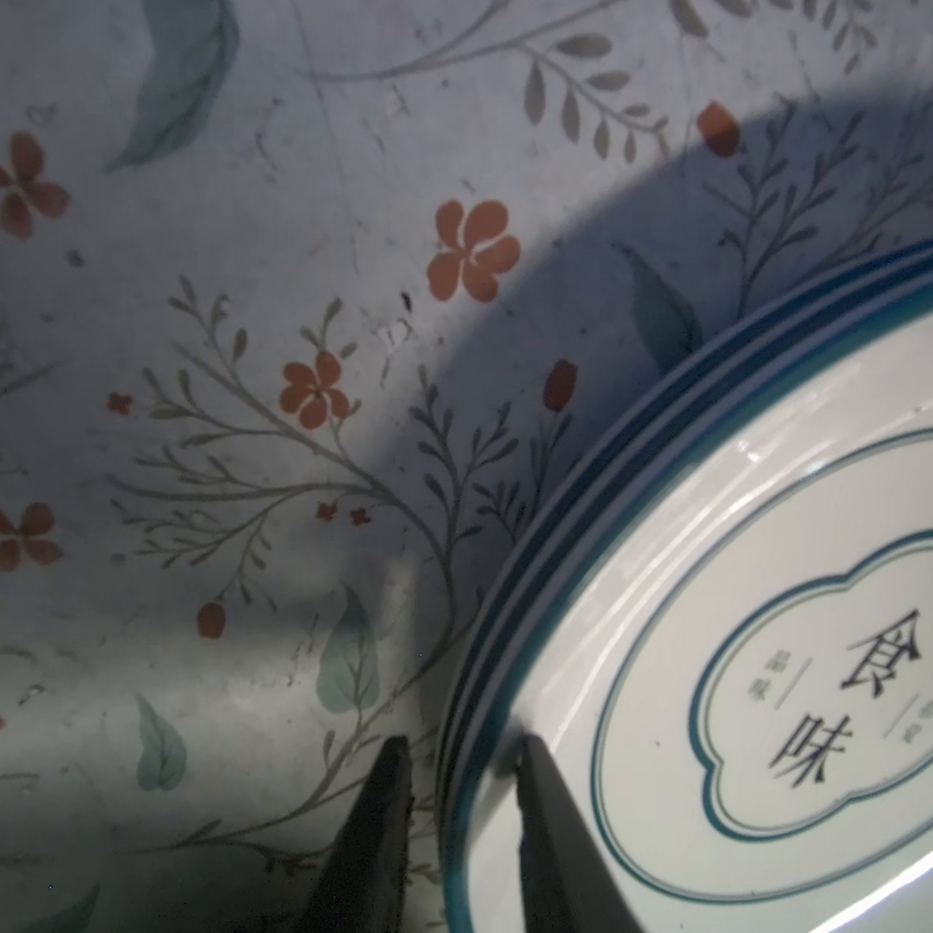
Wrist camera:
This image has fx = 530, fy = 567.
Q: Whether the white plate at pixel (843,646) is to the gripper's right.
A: Yes
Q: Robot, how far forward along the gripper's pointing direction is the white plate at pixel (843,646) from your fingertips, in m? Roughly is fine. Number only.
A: 0.03
